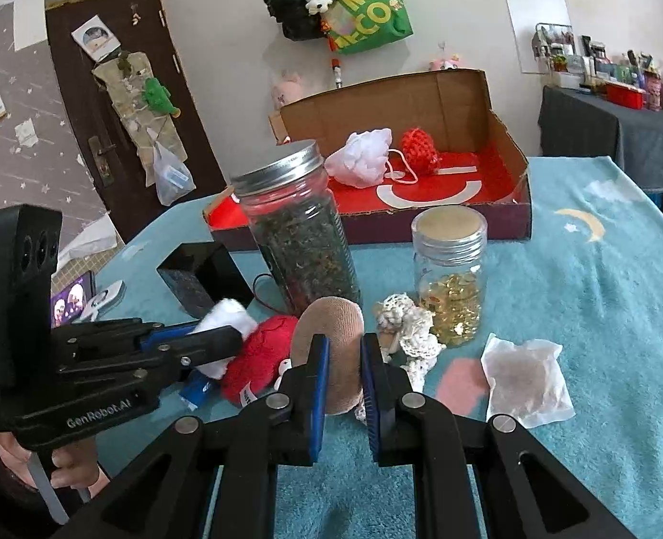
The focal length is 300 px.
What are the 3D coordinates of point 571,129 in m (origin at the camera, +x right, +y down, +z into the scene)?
(0.788, -0.466, 0.654)

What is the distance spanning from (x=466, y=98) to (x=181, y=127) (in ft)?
5.298

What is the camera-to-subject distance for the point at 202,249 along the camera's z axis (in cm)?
24.0

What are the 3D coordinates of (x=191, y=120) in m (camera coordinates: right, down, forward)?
(-0.853, -0.893, 1.476)

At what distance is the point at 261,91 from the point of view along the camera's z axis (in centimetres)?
132.3

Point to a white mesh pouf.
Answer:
[362,158]

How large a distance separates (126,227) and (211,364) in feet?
4.541

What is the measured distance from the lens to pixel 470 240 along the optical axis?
0.426 feet

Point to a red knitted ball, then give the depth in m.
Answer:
(419, 149), 0.365 m

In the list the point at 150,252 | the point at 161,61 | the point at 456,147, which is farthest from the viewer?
the point at 161,61

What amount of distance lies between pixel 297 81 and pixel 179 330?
1.394 m

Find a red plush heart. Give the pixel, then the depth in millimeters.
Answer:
(261,355), 178 millimeters

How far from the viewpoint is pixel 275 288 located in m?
0.276

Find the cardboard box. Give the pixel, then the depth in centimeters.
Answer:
(503, 130), 25.8 centimeters

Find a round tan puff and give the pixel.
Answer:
(335,339)

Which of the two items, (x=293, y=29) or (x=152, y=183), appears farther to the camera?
(x=152, y=183)

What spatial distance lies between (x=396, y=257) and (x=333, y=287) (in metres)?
0.090

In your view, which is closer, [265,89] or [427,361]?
[427,361]

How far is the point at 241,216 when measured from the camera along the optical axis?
0.388 m

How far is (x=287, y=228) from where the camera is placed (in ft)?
0.546

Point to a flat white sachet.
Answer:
(525, 379)

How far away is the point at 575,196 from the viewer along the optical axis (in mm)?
251

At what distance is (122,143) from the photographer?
1095mm
